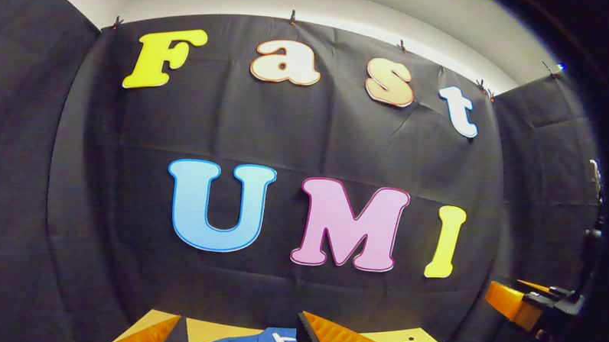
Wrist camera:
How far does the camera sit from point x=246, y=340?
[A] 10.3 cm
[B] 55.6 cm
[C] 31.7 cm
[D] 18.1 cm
B
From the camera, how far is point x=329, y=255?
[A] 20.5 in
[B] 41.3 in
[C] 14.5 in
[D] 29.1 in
D
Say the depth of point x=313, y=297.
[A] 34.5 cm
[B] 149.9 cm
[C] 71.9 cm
C
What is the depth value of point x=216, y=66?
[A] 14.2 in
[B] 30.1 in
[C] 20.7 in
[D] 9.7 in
B
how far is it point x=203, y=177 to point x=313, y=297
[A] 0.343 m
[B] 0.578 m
B
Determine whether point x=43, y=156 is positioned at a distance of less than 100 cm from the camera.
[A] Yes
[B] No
A
